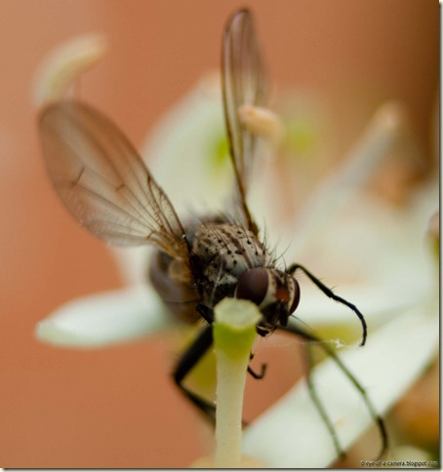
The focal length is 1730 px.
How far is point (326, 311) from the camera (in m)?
0.058
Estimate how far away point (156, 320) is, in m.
0.061
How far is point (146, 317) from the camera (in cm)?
6.2
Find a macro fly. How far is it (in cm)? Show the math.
Pixel: (195, 244)
Opposite edges: (74, 99), (340, 451)
Size in the image = sqrt((340 - 74)^2 + (451 - 99)^2) = 441 px
Actual size ≈ 1.3 cm
Depth = focal length * actual size / size in the image = 1730 * 1.3 / 441 = 5.1 cm
